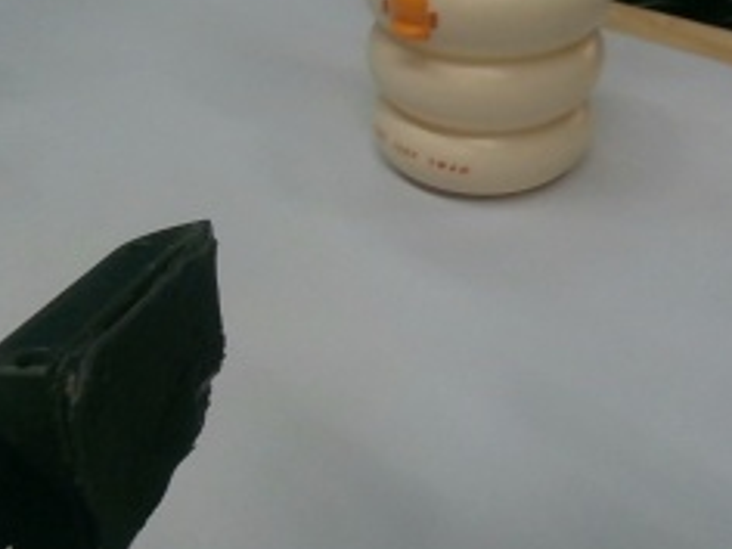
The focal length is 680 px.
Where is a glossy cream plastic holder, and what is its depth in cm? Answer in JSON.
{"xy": [485, 38], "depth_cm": 24.6}
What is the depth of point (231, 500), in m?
0.189
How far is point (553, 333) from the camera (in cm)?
23.7
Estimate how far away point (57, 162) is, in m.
0.320
